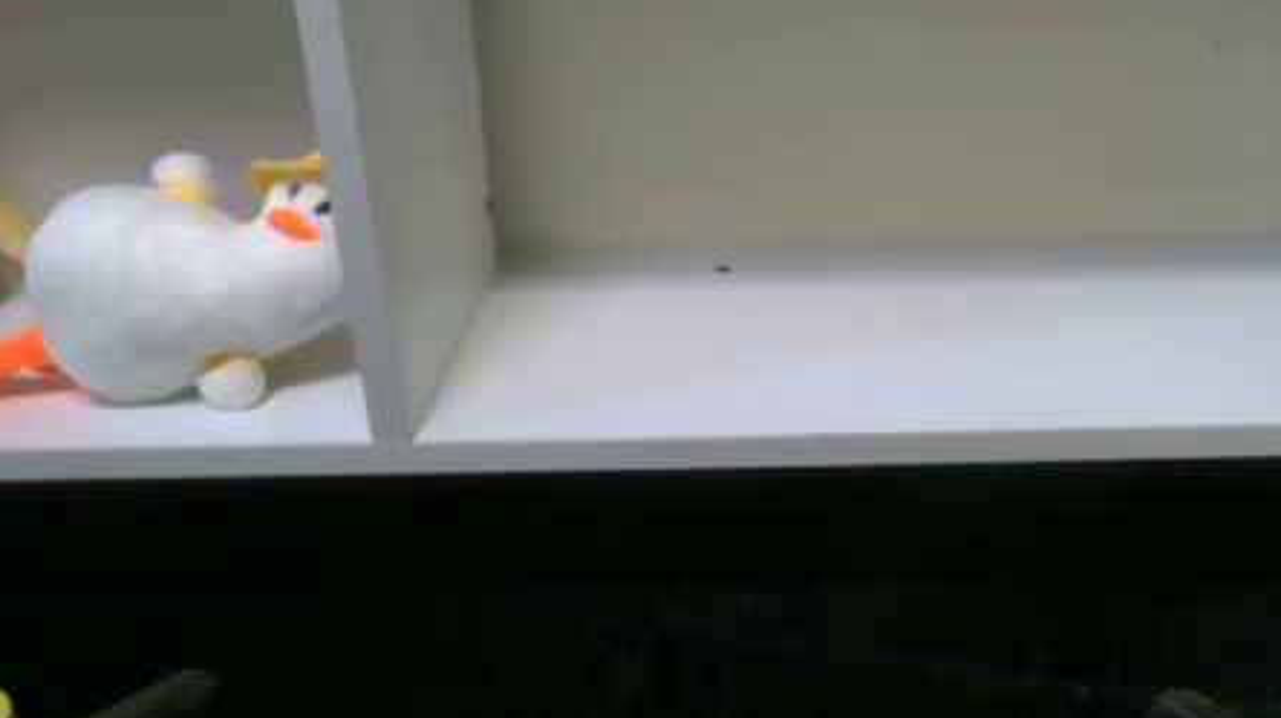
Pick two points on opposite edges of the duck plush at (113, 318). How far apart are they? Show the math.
True size ≈ 7.5 cm
Edges: (111, 187), (115, 403)
Size in pixels = √((115 − 111)² + (403 − 187)²) = 216 px
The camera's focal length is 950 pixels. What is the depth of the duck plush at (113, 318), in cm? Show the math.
Distance = focal length × true size ÷ size in pixels = 950 × 7.5 ÷ 216 = 33.0 cm
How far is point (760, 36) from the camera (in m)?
0.425
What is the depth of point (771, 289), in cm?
42.7
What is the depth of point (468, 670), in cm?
35.0
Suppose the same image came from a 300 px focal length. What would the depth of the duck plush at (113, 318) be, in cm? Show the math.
Distance = focal length × true size ÷ size in pixels = 300 × 7.5 ÷ 216 = 10.4 cm
